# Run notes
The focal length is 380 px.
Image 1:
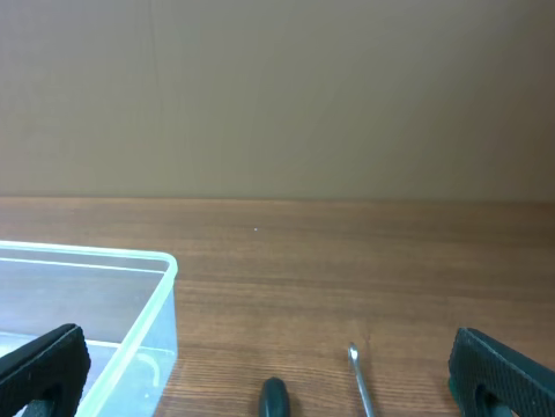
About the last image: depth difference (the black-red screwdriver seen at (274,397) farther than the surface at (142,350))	1.8 inches
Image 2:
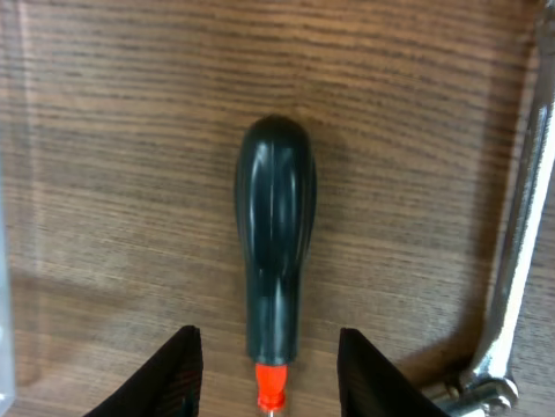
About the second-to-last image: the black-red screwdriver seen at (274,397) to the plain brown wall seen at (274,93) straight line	16.8 inches
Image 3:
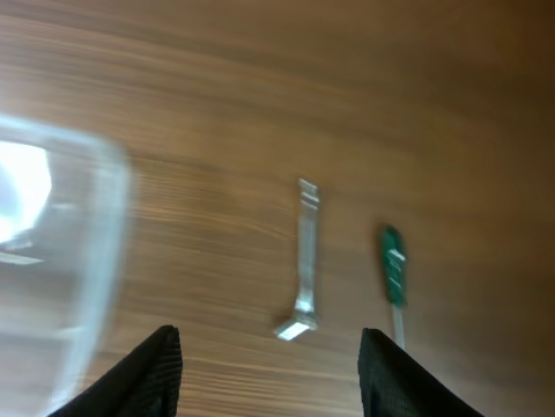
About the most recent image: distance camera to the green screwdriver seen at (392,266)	14.0 inches
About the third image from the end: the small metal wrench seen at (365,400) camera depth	11.5 inches
